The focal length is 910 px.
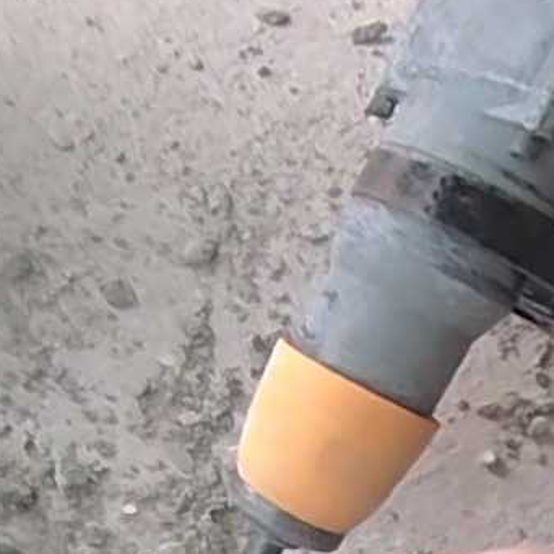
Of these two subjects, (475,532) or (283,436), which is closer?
(283,436)

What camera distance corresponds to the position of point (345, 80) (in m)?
0.494

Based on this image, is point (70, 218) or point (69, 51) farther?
point (69, 51)

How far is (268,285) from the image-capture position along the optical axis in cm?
42.2

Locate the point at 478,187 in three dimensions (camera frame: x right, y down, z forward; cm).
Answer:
(5.6, -2.5, 27.1)

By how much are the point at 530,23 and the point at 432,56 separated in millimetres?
29

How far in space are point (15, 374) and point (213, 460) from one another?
0.319 feet

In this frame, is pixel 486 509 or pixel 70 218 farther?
pixel 70 218

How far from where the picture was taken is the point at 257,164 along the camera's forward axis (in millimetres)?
459

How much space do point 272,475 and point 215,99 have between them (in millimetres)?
255

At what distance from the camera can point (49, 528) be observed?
1.154 feet

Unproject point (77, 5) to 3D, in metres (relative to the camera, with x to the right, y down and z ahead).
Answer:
(-0.113, -0.152, 0.525)

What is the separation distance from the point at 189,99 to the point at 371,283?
0.237m

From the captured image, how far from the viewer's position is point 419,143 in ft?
0.917

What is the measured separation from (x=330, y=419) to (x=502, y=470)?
0.130m

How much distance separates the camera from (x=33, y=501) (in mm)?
358

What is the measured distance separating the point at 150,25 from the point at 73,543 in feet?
0.970

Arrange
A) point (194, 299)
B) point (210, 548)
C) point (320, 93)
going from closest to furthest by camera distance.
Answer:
point (210, 548) → point (194, 299) → point (320, 93)

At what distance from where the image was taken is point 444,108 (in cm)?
27.7

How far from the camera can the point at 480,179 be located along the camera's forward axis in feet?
0.889

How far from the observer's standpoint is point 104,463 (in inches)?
14.54

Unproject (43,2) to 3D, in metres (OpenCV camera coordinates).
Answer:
(-0.134, -0.156, 0.528)

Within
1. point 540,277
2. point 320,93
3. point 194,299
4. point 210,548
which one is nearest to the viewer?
point 540,277
